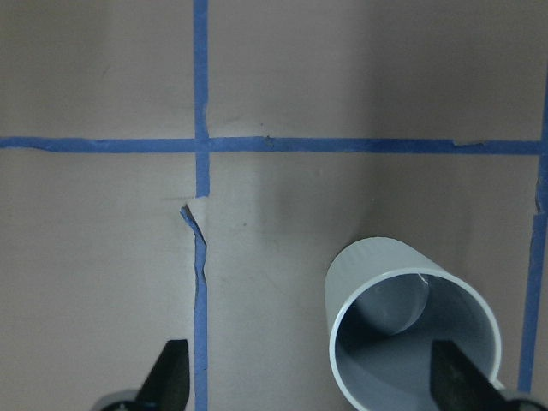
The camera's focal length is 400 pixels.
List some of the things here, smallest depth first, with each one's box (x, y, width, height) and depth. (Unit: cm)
1. blue tape: [194, 0, 16, 198], 27.5 cm
2. blue tape: [209, 136, 332, 19], 28.1 cm
3. white cup: [325, 237, 177, 174], 28.7 cm
4. blue tape: [0, 137, 196, 16], 28.8 cm
5. blue tape: [180, 206, 28, 205], 29.8 cm

